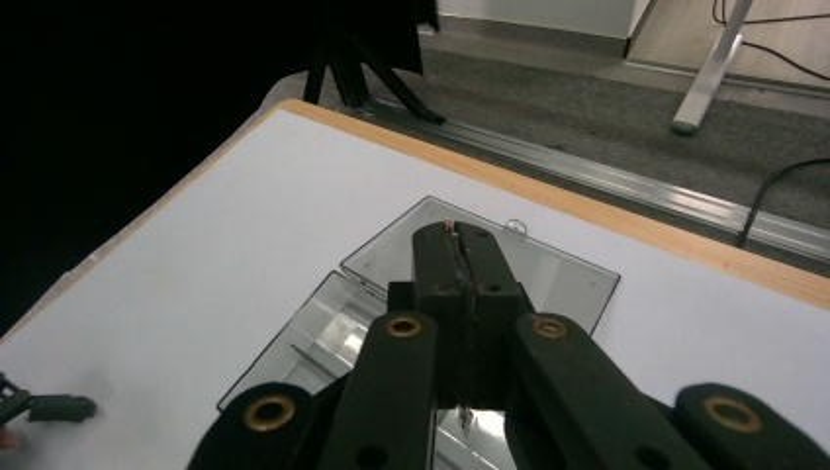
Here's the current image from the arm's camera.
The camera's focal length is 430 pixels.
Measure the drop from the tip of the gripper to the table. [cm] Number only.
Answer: 21.6
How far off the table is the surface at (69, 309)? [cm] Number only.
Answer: 0.0
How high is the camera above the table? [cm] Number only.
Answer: 31.1
